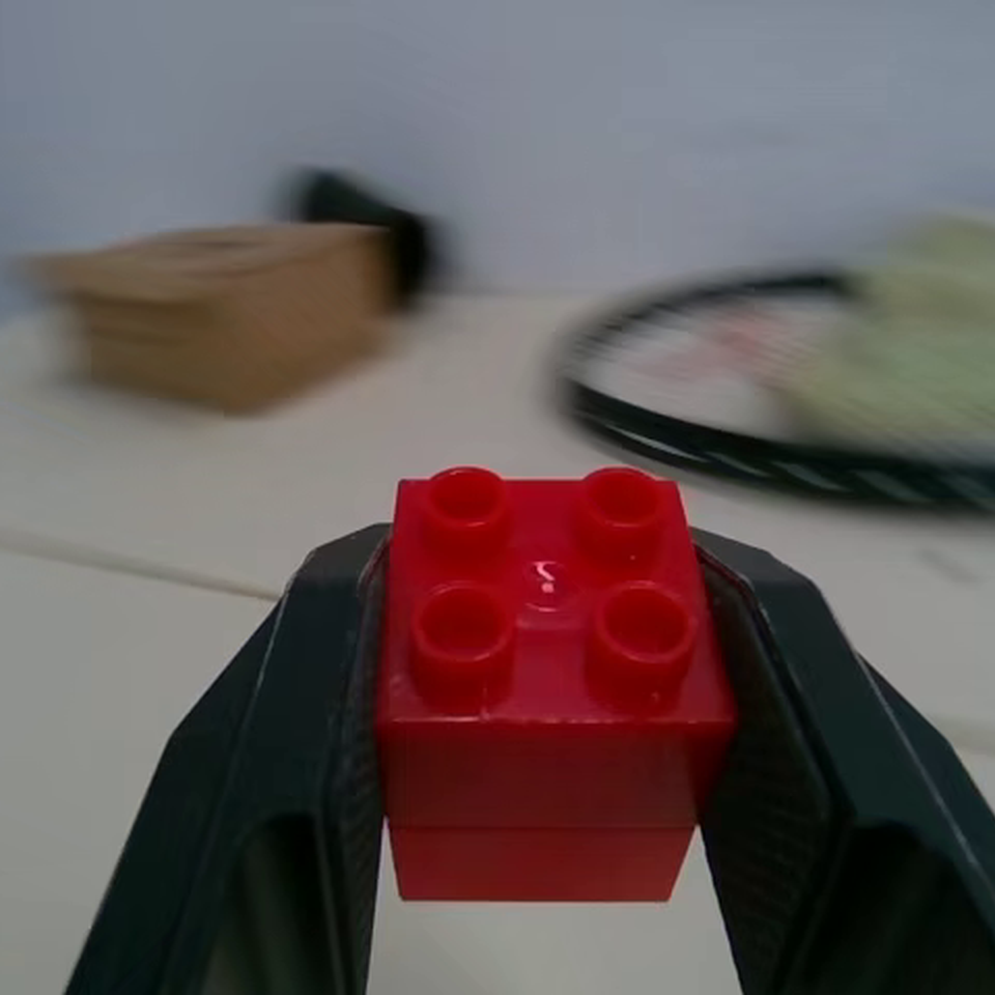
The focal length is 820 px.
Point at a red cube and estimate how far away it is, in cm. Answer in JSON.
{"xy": [548, 687], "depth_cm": 7.1}
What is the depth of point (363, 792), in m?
0.064
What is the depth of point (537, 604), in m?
0.077
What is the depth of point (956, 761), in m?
0.059
